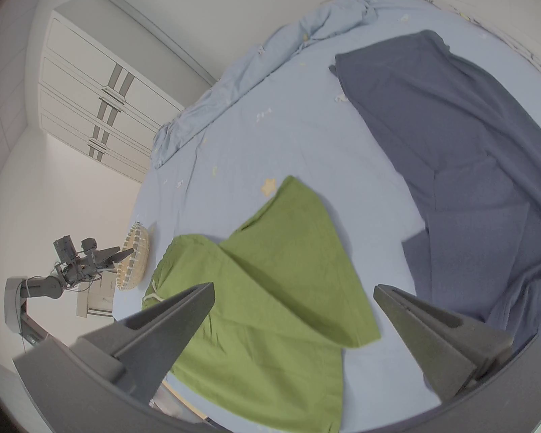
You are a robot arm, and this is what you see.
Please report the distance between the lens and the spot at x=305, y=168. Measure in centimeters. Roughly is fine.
27 cm

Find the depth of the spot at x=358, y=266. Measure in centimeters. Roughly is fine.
18 cm

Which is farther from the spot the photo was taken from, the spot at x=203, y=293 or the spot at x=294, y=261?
the spot at x=294, y=261

